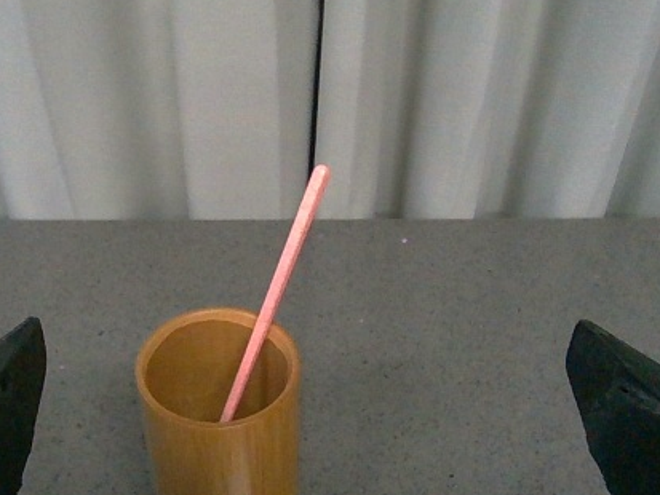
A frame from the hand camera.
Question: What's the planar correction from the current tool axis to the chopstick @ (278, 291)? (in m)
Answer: Right: 0.010 m; down: 0.133 m

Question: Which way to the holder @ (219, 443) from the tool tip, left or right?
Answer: Left

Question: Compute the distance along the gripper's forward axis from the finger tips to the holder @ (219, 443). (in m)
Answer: Roughly 0.113 m

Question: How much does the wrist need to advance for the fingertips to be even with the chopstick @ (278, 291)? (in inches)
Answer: Roughly 7.0 in

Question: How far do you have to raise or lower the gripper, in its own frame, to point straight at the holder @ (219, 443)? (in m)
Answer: Down: 0.167 m

